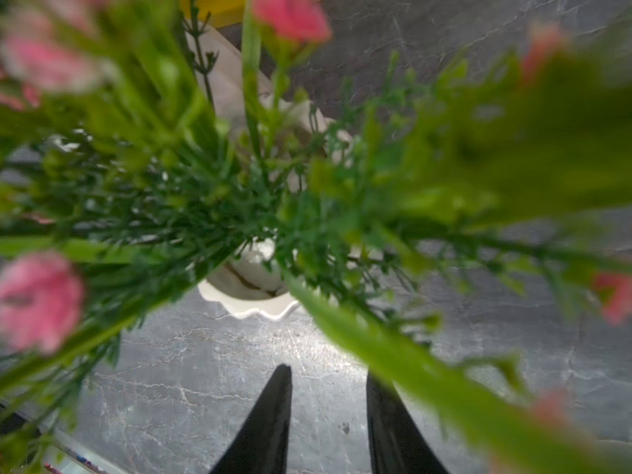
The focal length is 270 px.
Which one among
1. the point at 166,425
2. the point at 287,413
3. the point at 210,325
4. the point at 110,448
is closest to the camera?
the point at 287,413

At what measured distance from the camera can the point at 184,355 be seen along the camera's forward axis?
228mm

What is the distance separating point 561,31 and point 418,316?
0.510 feet

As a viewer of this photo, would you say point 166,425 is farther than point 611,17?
Yes

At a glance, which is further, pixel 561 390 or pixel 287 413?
pixel 561 390

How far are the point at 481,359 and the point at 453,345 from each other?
1.5 cm

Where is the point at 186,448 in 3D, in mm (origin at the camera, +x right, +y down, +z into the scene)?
(-107, 164, 229)

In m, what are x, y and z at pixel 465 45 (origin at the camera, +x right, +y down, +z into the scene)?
(0.084, -0.100, 0.143)

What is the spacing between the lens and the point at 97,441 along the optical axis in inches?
10.92

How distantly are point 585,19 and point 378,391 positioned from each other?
0.187m

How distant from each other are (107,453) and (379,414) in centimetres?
33.0

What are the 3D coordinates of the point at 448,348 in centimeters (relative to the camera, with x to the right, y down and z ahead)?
(7.5, 5.9, 14.8)

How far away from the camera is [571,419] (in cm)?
12.7

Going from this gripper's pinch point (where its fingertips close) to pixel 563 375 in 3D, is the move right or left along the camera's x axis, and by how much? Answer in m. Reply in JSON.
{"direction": "right", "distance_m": 0.118}

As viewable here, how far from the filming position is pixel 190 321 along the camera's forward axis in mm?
225

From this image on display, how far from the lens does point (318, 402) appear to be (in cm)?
18.1

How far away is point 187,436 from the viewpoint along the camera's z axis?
0.229 metres

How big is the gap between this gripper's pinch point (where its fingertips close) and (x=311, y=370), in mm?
94

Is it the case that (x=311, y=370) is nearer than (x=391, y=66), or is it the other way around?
(x=391, y=66)

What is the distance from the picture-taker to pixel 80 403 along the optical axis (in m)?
0.287

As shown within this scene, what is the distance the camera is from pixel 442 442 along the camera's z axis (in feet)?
0.494

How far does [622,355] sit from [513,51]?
147 mm

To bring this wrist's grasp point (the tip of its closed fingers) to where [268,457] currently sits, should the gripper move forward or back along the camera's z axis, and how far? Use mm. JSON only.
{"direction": "back", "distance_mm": 24}

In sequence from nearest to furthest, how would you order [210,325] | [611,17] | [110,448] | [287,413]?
[287,413] < [611,17] < [210,325] < [110,448]

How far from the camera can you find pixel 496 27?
0.449 ft

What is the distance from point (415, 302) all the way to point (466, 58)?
13.1cm

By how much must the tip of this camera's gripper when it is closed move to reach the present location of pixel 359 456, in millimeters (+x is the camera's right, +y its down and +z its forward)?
(23, 81, 74)
